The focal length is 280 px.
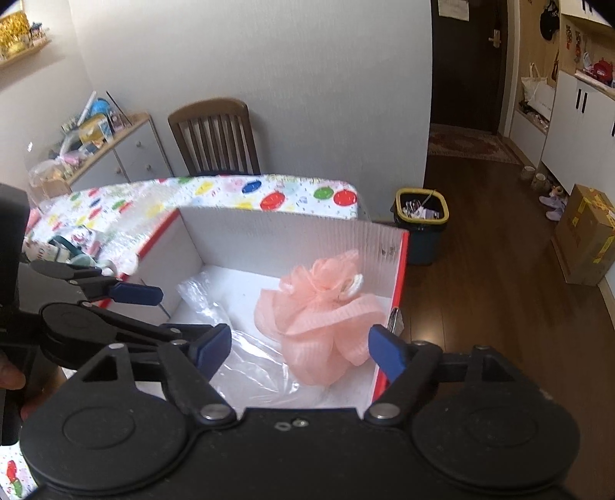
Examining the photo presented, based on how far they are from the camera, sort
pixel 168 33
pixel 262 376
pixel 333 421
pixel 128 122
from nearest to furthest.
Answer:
1. pixel 333 421
2. pixel 262 376
3. pixel 168 33
4. pixel 128 122

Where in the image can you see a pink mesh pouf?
(323, 319)

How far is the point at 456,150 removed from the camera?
2.00 metres

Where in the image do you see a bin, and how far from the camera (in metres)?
(421, 215), 1.181 metres

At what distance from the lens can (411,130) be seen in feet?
3.42

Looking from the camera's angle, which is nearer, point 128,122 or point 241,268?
point 241,268

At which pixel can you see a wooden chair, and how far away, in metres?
(215, 139), 1.200 metres

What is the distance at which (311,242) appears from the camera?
307 millimetres

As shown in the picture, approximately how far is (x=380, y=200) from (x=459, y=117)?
1803 millimetres

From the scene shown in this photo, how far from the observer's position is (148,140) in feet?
3.85

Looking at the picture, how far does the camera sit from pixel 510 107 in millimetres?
1834

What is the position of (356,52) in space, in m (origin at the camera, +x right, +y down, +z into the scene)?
(0.206, -0.784, 0.846)

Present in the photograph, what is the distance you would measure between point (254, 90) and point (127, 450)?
1.25 m

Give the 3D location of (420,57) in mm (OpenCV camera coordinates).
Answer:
(445, -764, 803)

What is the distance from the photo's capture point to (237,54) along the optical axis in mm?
911

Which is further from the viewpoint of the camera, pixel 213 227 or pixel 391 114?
pixel 391 114

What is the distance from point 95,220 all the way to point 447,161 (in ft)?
7.29

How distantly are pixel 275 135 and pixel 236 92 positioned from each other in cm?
26.6

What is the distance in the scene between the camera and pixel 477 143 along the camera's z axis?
208.1cm

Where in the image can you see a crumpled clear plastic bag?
[215,308]

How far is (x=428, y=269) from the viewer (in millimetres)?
1278
